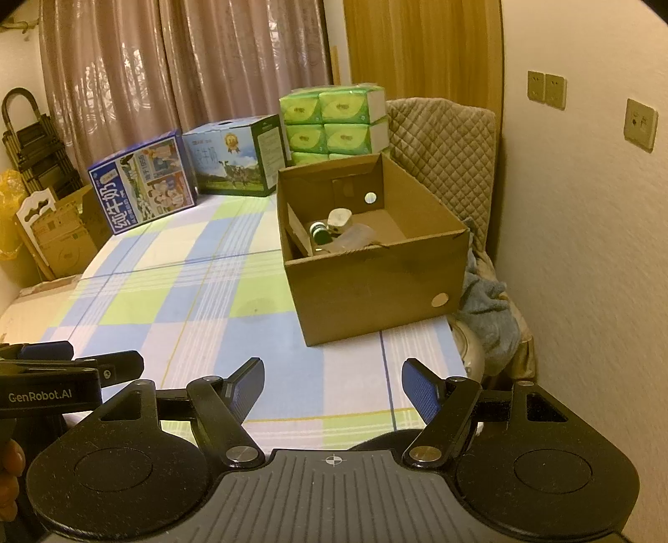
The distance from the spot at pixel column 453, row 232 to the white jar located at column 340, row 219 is 0.28 m.
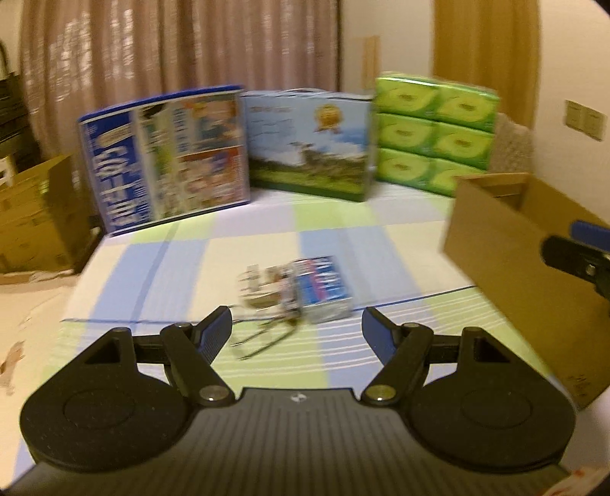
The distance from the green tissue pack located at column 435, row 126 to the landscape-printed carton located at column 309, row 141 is 0.27 m.
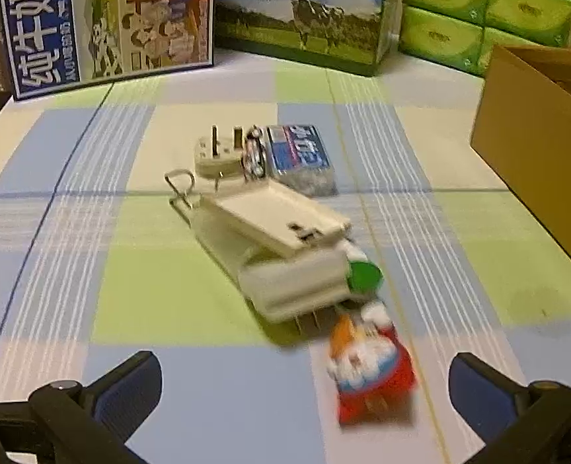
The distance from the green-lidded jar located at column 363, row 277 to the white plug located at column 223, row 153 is 0.20 m.
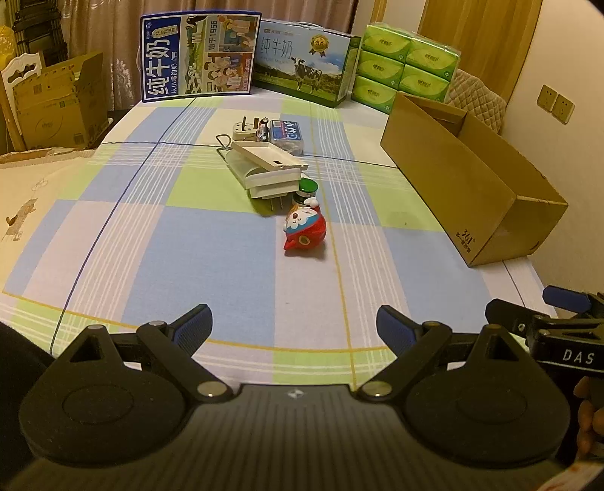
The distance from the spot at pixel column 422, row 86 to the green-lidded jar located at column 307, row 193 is 0.54 m.
